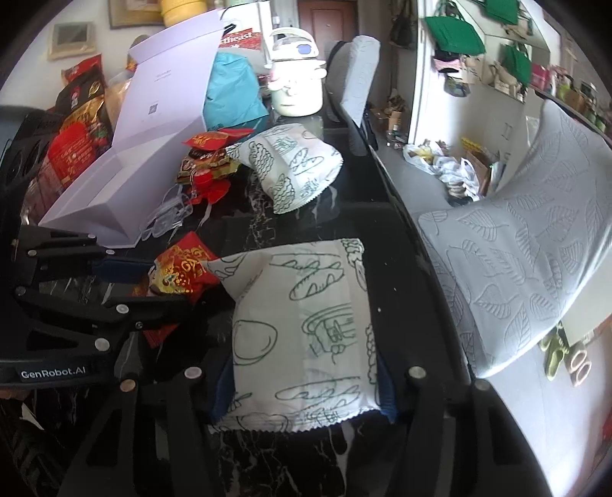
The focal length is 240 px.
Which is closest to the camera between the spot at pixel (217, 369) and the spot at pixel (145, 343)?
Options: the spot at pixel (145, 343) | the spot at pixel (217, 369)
the spot at pixel (217, 369)

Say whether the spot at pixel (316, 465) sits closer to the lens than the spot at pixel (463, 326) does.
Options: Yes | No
Yes

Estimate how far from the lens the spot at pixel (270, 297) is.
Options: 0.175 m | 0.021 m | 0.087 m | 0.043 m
0.087 m

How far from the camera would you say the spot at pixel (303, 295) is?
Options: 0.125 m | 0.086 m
0.086 m

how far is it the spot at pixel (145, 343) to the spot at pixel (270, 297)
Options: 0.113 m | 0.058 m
0.113 m

